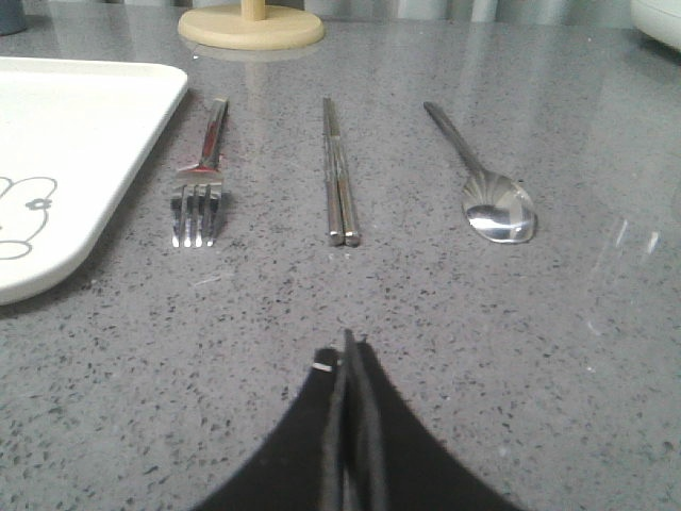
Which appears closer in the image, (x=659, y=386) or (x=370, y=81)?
(x=659, y=386)

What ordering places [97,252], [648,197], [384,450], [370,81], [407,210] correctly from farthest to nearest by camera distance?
[370,81], [648,197], [407,210], [97,252], [384,450]

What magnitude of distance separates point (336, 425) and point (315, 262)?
0.149 metres

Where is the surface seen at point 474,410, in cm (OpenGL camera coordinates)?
(4.4, -5.4, -16.9)

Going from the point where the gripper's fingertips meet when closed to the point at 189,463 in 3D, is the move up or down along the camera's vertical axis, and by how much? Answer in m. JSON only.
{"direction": "down", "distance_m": 0.030}

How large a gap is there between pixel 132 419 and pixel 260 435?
0.129 ft

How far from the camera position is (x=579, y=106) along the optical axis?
1.345ft

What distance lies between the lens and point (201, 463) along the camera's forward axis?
150 mm

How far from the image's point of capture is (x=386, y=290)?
216 mm

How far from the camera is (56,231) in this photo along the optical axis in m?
0.235

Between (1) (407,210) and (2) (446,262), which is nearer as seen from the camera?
(2) (446,262)

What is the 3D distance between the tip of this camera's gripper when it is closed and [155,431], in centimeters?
7.4

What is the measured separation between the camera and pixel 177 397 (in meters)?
0.167

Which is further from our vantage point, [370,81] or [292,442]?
[370,81]

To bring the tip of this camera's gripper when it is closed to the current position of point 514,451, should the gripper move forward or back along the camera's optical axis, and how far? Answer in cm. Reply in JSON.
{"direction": "forward", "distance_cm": 4.1}

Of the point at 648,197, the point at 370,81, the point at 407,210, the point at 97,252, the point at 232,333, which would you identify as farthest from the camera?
the point at 370,81

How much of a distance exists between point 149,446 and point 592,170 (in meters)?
0.284

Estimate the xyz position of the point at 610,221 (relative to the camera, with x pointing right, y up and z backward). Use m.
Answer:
(0.139, 0.011, -0.270)

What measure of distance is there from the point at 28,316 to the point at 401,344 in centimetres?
13.7

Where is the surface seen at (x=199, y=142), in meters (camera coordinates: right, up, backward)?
(-0.085, 0.062, -0.324)

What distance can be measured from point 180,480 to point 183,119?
10.28 inches

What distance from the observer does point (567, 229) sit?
0.262 metres

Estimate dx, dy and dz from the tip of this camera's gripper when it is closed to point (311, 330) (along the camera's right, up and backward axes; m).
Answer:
(-0.013, -0.001, -0.078)

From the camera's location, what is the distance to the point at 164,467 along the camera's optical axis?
14.8cm

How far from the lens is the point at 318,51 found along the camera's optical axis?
503mm

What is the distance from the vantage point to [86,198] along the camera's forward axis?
0.260 metres

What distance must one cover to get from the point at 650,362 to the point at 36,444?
203 millimetres
